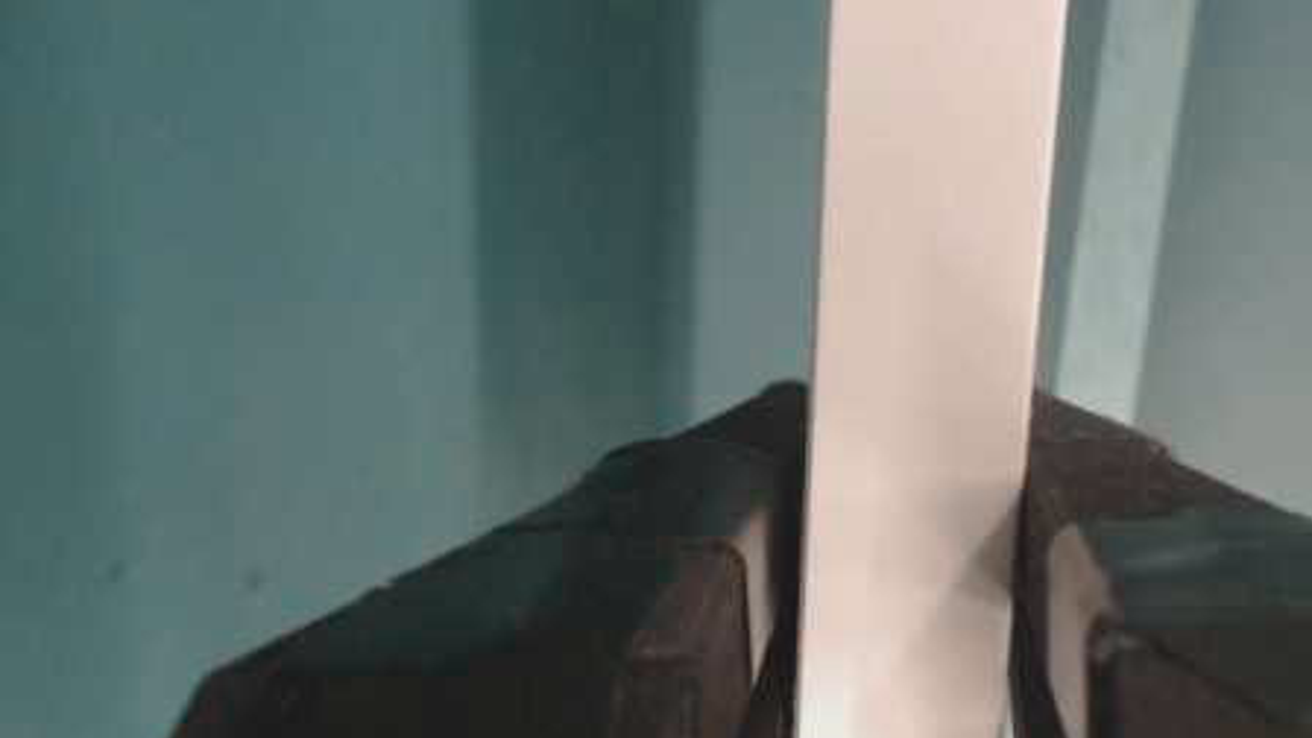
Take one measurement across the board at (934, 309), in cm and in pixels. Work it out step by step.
Real size ≈ 1.5 cm
Endpoints: (817, 304), (1039, 314)
Apparent size = √((1039 - 817)² + (314 - 304)²) = 222 px
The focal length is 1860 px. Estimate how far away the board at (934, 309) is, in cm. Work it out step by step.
Distance from the camera = focal length · real size / apparent size = 1860 · 1.5 / 222 = 12.6 cm
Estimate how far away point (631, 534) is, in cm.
10.2
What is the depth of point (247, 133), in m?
0.26
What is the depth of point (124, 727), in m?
0.29
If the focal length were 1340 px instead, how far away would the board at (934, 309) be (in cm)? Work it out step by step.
Distance from the camera = focal length · real size / apparent size = 1340 · 1.5 / 222 = 9.1 cm
